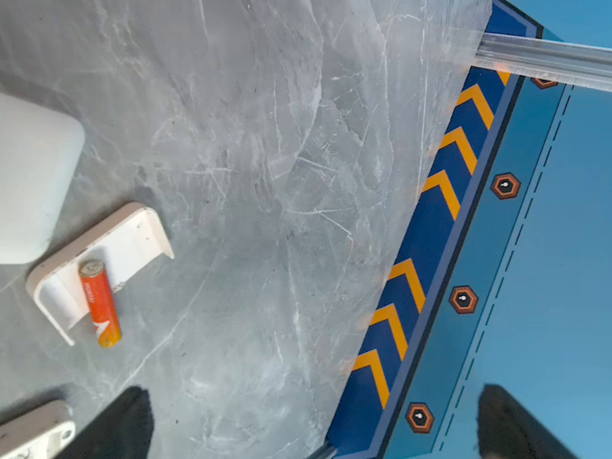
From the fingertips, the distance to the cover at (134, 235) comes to 0.13 metres.
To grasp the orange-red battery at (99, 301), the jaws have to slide left.
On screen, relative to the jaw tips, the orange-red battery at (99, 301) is higher.
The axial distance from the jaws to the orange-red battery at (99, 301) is 0.07 metres.
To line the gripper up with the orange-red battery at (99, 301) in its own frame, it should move 0.09 metres left and 0.03 metres down.
